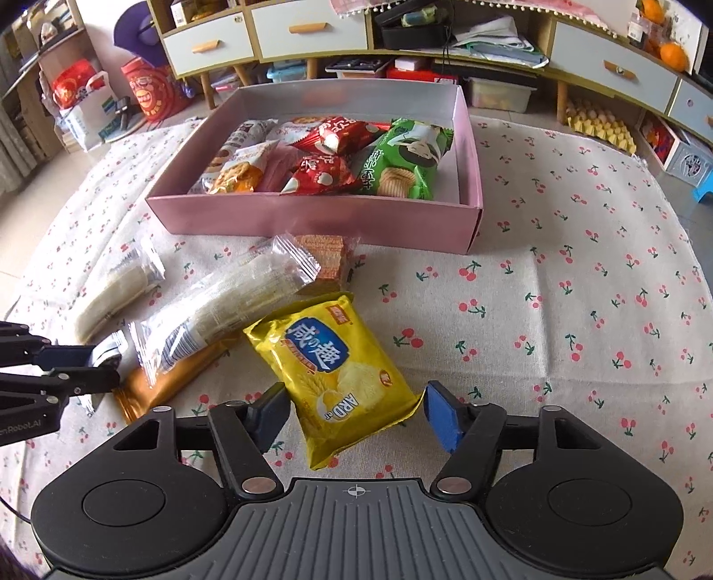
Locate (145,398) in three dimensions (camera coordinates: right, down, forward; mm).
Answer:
(-132, 56, 171)

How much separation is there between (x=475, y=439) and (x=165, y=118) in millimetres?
1627

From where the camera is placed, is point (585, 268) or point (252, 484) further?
point (585, 268)

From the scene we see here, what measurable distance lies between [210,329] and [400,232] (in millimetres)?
133

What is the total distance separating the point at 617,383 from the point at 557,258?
0.336ft

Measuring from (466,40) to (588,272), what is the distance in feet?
2.951

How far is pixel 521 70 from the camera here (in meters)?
0.723

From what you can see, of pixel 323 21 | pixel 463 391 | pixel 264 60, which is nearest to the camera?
pixel 463 391

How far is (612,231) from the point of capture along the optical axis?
0.734ft

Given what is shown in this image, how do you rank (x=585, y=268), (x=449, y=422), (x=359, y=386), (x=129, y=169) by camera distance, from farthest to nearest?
(x=129, y=169)
(x=585, y=268)
(x=359, y=386)
(x=449, y=422)

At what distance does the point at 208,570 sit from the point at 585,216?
32.1 cm

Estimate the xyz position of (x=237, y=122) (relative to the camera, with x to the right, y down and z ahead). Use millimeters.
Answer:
(-136, -209, 317)

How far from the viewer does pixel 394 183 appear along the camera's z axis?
20.9cm

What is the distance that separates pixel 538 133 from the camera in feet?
0.982

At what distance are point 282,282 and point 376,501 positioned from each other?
0.152m

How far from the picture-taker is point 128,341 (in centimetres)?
19.1

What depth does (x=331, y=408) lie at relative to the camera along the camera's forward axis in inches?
4.94

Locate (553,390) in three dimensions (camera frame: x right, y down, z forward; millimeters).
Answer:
(116, 49, 169)

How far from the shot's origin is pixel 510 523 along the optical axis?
43 mm

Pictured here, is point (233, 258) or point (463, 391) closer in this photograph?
point (463, 391)

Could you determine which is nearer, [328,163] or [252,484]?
[252,484]

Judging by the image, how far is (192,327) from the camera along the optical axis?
17.4cm

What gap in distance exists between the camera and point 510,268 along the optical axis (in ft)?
0.703
